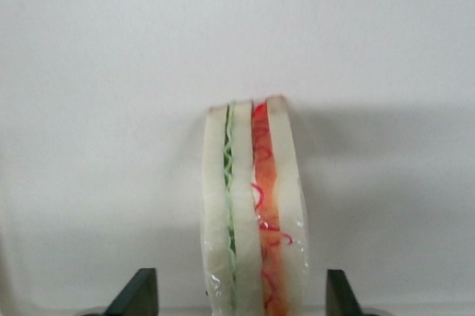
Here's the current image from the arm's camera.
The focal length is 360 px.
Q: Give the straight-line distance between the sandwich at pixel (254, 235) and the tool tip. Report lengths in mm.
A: 25
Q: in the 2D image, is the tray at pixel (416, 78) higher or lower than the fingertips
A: higher
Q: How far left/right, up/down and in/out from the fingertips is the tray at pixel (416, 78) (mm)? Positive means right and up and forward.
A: (+99, +95, +64)
